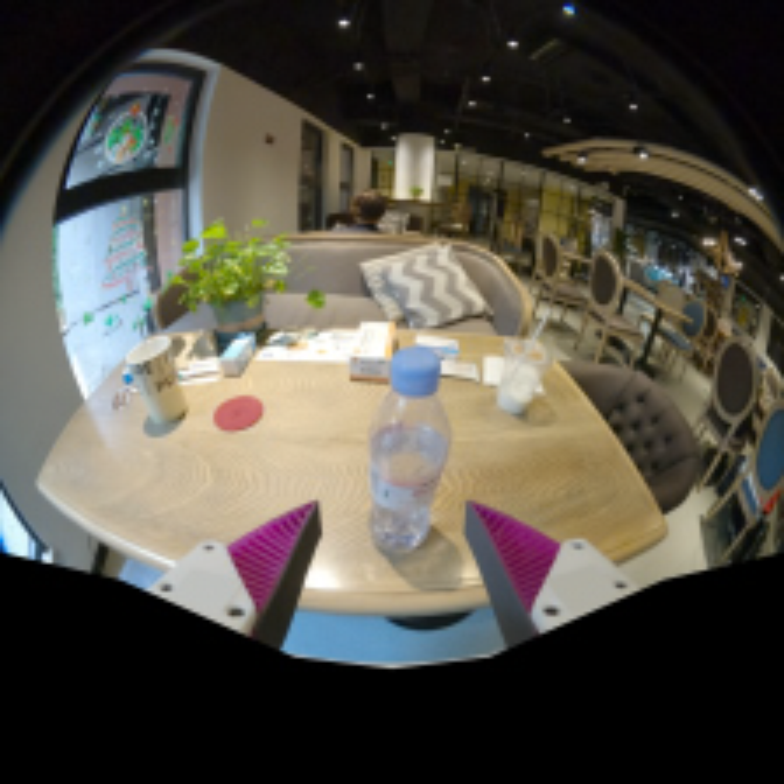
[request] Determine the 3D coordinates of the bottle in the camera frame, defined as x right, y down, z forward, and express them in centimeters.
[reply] (1.2, 4.6, 21.0)
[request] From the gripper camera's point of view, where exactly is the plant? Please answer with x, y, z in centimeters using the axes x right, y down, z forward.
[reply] (-33.6, -24.1, 54.1)
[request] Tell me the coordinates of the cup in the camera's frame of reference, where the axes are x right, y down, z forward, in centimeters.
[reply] (20.8, -1.2, 47.7)
